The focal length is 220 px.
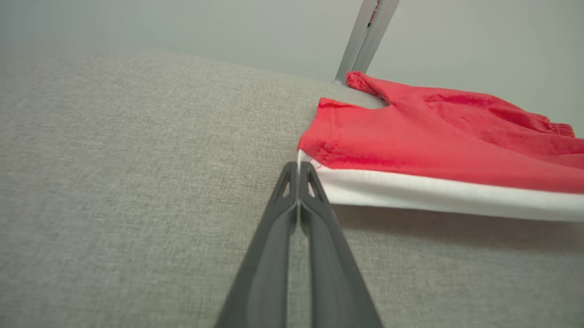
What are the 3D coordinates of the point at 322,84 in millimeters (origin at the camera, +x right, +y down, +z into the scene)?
(40, -90, 280)

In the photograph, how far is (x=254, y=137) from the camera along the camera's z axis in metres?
0.175

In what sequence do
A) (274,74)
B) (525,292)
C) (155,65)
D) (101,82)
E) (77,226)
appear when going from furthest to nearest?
(274,74) → (155,65) → (101,82) → (525,292) → (77,226)

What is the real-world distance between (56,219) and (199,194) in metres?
0.070

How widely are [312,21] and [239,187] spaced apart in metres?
0.496

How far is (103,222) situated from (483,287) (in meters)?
0.216

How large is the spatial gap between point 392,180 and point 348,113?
12.3 centimetres

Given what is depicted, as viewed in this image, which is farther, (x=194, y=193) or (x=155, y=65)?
(x=155, y=65)

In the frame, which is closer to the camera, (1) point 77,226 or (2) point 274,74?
(1) point 77,226

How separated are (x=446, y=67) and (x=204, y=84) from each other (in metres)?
0.634

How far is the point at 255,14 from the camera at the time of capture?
495mm

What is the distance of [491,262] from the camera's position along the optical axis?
13.9 cm

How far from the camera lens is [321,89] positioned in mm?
267

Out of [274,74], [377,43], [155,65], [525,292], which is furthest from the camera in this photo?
[377,43]

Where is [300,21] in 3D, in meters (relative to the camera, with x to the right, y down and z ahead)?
(0.021, -0.308, 0.505)

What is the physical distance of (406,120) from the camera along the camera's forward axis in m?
0.224

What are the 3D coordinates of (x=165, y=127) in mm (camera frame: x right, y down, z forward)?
(-94, -22, 165)

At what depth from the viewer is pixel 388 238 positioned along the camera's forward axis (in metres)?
0.136

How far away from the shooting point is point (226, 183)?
0.462 feet

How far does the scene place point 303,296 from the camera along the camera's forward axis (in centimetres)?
10.7

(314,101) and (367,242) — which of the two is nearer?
(367,242)

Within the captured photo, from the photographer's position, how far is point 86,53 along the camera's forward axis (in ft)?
0.744

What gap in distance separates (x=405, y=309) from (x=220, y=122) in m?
0.172
